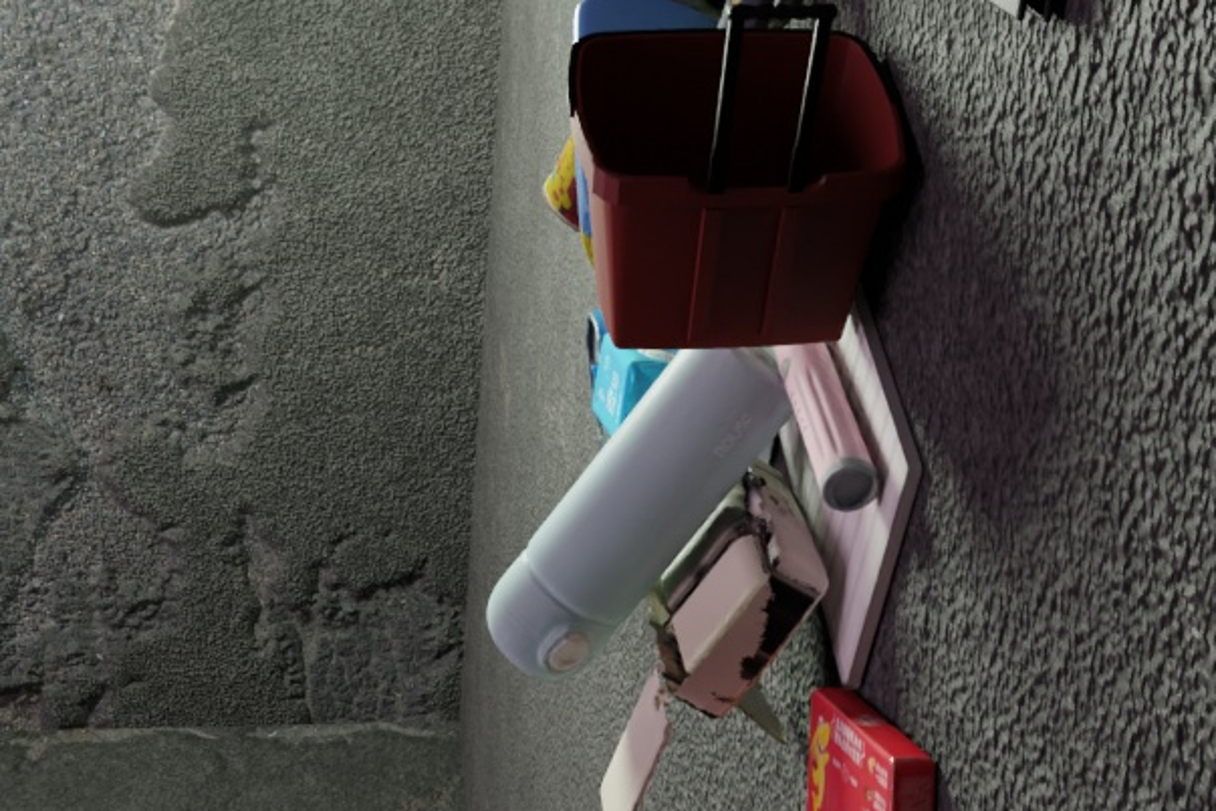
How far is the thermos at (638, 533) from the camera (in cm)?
94.9
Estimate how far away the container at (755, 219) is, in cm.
82.0
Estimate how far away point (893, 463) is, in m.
0.904
